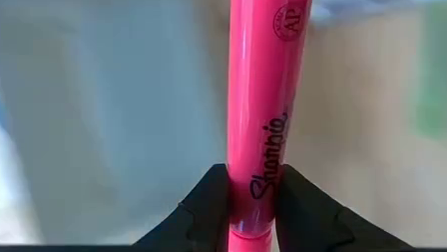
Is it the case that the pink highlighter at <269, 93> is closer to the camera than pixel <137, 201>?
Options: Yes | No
Yes
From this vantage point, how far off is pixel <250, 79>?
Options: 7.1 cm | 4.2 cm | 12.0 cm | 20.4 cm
7.1 cm
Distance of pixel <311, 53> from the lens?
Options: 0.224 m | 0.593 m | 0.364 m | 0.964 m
0.224 m
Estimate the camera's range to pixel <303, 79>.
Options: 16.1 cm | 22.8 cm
22.8 cm
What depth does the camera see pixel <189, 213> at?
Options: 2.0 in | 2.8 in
2.8 in
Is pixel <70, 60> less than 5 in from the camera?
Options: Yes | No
No
